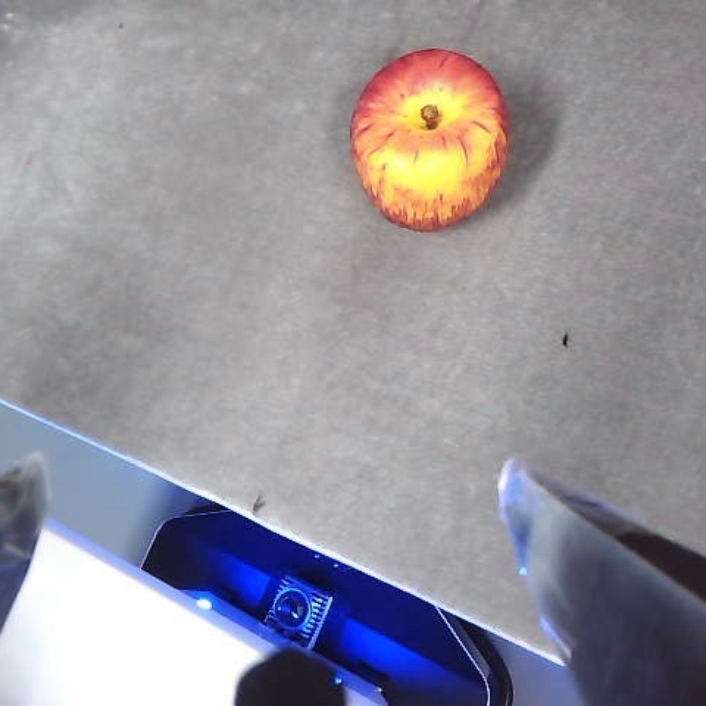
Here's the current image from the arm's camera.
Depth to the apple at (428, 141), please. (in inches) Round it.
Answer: 11 in.
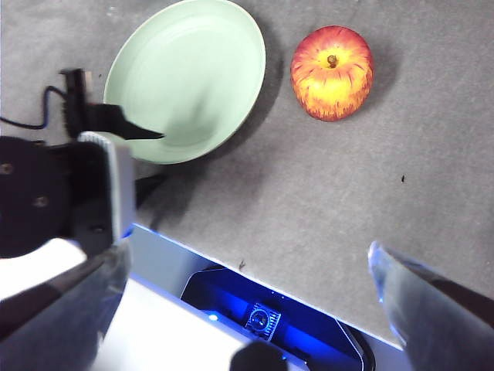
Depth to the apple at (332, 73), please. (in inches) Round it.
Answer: 11 in.
